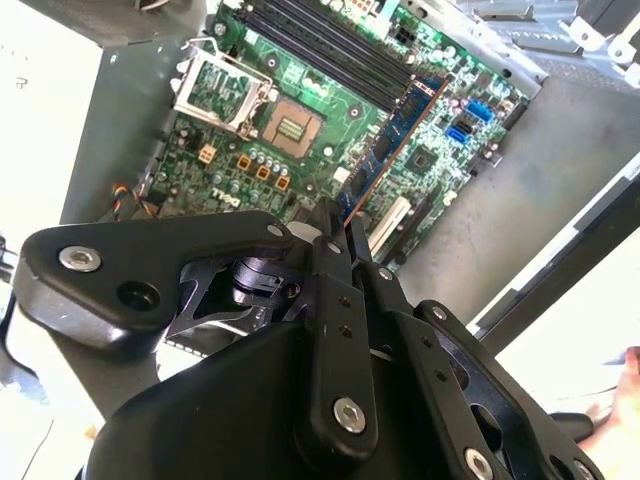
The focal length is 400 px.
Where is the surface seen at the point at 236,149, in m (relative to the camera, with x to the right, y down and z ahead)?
(-0.070, -0.077, 0.338)

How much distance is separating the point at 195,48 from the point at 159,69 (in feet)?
0.12

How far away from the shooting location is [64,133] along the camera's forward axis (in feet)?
0.62

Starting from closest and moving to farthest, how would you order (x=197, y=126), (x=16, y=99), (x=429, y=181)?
(x=16, y=99) < (x=197, y=126) < (x=429, y=181)

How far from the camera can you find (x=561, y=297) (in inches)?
8.61

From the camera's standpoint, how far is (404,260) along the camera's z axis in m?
0.39

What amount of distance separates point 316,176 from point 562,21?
0.697 feet

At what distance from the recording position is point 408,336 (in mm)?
90

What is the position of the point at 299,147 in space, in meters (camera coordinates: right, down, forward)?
(-0.016, -0.078, 0.335)

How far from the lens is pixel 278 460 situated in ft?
0.19

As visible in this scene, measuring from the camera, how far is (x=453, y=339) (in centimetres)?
10.7

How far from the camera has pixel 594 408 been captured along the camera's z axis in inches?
30.36

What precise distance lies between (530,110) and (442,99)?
0.07 meters

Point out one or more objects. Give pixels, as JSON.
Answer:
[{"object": "ram", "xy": [400, 140]}]

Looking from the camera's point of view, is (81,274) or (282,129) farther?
(282,129)

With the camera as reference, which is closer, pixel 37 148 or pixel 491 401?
pixel 491 401

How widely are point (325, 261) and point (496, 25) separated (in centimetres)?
24.0

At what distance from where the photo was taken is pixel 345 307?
0.09 metres
